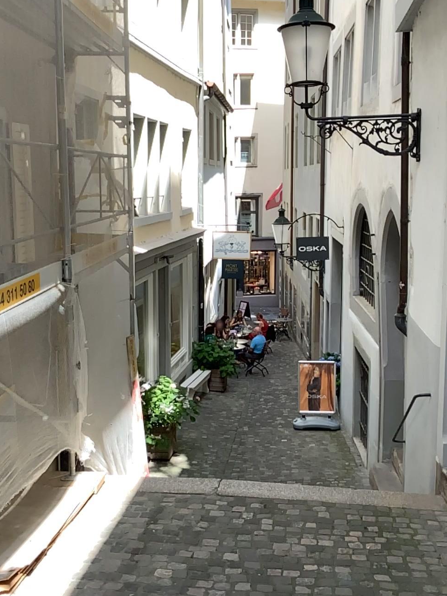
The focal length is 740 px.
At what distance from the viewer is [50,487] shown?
15.4ft

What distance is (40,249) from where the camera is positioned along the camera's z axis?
473cm

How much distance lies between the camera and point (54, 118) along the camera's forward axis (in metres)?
4.88

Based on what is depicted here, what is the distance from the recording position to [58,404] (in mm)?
4901

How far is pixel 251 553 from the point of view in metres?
4.21

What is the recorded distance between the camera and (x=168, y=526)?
185 inches

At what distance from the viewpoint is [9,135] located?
408 cm

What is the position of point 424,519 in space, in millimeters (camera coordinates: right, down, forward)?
(1310, 1441, 4793)

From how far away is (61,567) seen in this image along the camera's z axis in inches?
156

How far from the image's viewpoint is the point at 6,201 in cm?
406

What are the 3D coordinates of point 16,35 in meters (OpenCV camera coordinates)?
(-1.16, -1.47, 4.14)
